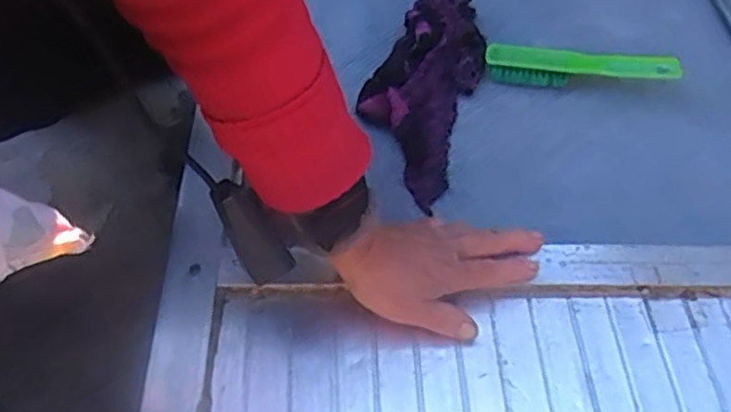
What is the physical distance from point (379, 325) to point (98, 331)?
237 millimetres

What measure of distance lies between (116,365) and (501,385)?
298 millimetres

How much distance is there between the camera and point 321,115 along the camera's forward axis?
1.343 feet

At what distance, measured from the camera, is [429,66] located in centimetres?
73.6

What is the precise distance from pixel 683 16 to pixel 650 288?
0.494 meters

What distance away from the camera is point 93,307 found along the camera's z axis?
587mm

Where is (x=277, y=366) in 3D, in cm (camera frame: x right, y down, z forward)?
(-6.0, 11.0, 49.2)

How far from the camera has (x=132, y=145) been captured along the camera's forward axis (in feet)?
2.203

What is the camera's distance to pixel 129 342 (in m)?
0.581

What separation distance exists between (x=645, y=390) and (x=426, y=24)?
0.430 m

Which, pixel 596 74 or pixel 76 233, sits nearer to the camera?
pixel 76 233

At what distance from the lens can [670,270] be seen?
0.552m

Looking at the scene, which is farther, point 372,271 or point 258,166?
point 372,271

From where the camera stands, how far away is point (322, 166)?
41.5cm

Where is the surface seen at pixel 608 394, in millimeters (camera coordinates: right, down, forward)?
(164, 128, 488)

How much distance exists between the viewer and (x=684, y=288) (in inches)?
21.35

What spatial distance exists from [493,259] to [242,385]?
199 mm

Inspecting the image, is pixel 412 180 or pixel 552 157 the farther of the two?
pixel 552 157

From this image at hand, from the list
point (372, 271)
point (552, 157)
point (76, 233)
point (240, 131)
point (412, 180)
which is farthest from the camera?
point (552, 157)

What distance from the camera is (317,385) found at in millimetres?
484

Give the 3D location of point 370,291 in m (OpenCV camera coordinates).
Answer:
(0.003, 0.058, 0.485)

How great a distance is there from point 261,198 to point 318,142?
0.202 feet

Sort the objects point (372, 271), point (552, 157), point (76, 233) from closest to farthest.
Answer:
point (76, 233) < point (372, 271) < point (552, 157)
